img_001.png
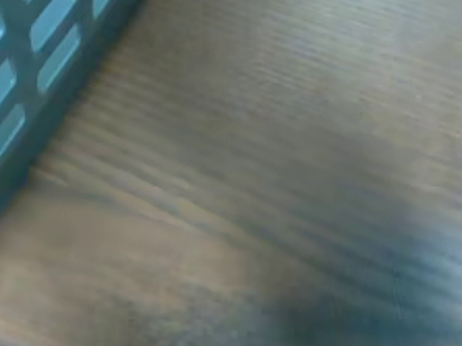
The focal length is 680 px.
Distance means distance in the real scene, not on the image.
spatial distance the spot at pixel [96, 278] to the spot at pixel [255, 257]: 5.7 centimetres
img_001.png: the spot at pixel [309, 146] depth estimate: 26.7 centimetres
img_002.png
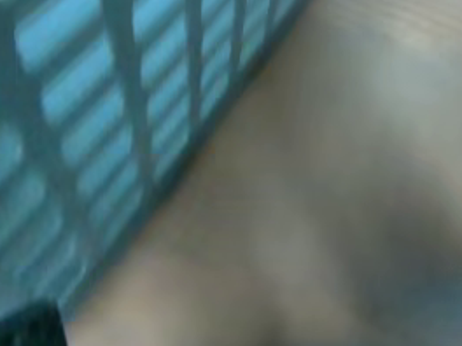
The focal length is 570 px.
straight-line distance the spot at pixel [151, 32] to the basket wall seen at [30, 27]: 5.2 centimetres
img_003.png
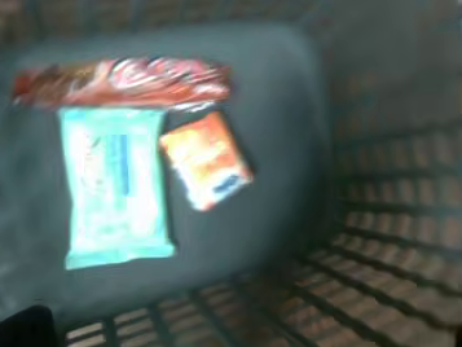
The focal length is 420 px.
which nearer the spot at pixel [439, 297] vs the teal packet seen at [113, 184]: the spot at pixel [439, 297]
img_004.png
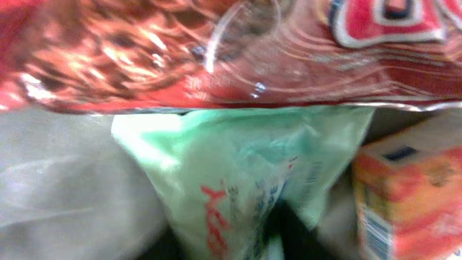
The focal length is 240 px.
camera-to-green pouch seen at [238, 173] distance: 7.3 centimetres
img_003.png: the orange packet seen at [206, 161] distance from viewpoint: 36.6 centimetres
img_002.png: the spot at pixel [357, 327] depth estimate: 25.7 centimetres
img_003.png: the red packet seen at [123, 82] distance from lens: 35.0 centimetres
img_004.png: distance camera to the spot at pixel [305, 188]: 9.4 centimetres
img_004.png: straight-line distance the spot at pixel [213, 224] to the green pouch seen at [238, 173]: 1.9 centimetres
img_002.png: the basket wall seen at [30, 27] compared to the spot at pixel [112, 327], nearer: the basket wall seen at [30, 27]
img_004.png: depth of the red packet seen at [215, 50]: 4.4 centimetres
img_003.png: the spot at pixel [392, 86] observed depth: 34.6 centimetres
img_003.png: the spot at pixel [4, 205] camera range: 34.2 centimetres
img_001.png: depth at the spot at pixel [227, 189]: 25.5 centimetres
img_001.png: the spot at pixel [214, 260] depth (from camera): 24.1 centimetres
